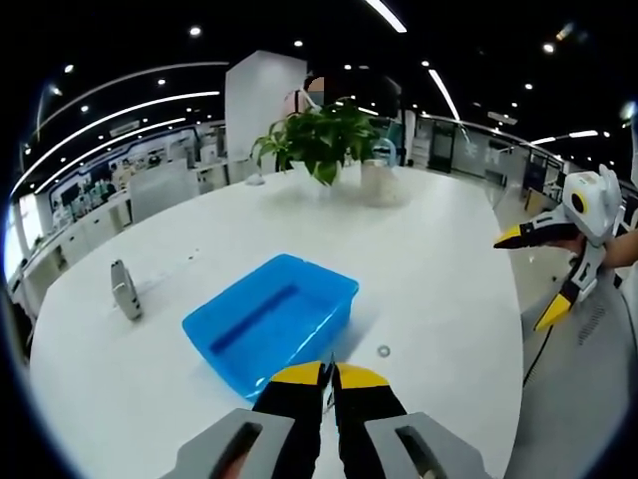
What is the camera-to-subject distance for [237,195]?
2.639 ft

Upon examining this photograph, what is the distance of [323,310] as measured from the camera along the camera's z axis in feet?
0.869

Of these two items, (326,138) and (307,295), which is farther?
(326,138)

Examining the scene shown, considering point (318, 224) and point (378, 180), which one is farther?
point (378, 180)

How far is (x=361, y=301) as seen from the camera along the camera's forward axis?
0.915 feet

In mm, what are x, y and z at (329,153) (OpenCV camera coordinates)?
(28, -247, 571)

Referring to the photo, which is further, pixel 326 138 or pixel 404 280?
pixel 326 138

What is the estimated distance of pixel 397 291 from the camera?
0.293 m

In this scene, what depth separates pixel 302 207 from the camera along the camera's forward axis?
0.625 m

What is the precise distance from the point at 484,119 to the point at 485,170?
4.847ft

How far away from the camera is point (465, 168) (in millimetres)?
4587

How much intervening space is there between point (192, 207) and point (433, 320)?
33.86 inches

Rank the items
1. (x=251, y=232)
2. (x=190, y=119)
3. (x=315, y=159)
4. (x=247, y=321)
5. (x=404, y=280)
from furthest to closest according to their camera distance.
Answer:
(x=190, y=119)
(x=315, y=159)
(x=251, y=232)
(x=404, y=280)
(x=247, y=321)

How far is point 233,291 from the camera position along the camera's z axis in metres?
0.230

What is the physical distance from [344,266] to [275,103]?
3.247m

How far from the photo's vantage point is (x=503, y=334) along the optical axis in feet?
0.621

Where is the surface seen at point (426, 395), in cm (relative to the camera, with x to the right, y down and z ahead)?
(10.7, 15.4, 14.8)

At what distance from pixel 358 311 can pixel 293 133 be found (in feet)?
1.747

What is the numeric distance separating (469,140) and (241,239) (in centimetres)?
631.1

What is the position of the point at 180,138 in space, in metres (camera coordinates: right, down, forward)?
(-3.220, -2.432, 3.737)

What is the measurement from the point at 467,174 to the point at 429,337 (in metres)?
6.252

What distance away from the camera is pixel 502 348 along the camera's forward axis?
171mm

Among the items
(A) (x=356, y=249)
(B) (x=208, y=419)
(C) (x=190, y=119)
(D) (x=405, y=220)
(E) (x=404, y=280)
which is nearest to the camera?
(B) (x=208, y=419)
